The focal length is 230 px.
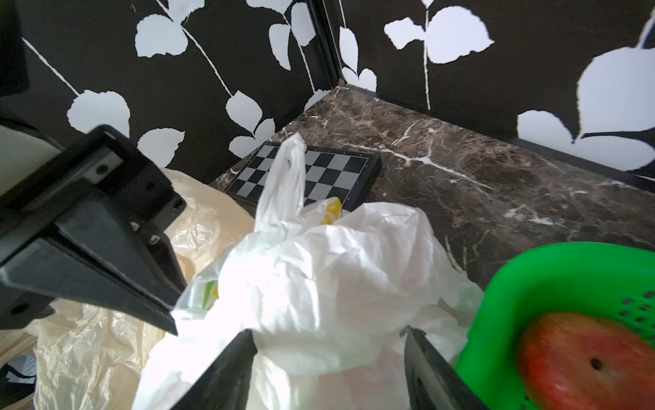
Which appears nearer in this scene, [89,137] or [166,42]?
[89,137]

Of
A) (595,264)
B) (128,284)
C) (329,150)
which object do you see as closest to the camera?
(128,284)

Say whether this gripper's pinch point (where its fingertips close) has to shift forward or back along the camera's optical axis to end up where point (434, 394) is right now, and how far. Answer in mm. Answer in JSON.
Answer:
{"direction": "back", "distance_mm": 23}

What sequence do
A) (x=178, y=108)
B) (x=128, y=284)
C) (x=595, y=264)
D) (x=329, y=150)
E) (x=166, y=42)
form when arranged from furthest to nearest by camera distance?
(x=178, y=108) > (x=166, y=42) > (x=329, y=150) > (x=595, y=264) > (x=128, y=284)

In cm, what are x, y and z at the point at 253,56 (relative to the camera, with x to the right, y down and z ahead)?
(-16.2, -33.1, 52.9)

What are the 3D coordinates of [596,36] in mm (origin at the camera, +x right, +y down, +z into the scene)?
(278, -166, 234)

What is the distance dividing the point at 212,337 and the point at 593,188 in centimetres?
39.4

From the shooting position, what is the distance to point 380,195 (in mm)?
355

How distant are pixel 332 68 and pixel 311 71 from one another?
0.06 metres

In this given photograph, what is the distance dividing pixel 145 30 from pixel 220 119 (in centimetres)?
18.7

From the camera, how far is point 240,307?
99 mm

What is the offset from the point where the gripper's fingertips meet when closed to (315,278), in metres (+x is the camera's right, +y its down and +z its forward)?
(-0.009, -0.024, 0.003)

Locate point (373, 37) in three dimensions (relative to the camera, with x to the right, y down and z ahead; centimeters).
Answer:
(10.0, -33.0, 46.8)

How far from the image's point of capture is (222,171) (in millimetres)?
619

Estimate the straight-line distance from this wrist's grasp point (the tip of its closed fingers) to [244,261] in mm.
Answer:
56

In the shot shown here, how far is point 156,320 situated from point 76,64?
53.4 centimetres

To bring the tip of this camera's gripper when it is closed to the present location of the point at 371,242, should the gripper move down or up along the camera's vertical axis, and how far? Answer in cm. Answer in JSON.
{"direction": "up", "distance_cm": 3.7}

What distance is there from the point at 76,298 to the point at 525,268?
0.834 ft

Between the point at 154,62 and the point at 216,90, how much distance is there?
11.6cm

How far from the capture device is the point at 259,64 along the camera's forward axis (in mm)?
543

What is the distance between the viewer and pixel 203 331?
107 millimetres

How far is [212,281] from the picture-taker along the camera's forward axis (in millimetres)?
124

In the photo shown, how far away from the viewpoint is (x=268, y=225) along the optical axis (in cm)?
12.8

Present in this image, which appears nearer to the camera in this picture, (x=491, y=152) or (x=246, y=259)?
(x=246, y=259)

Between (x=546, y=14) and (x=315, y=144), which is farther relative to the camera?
(x=315, y=144)

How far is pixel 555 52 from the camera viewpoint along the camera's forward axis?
10.44 inches

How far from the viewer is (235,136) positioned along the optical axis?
0.59 m
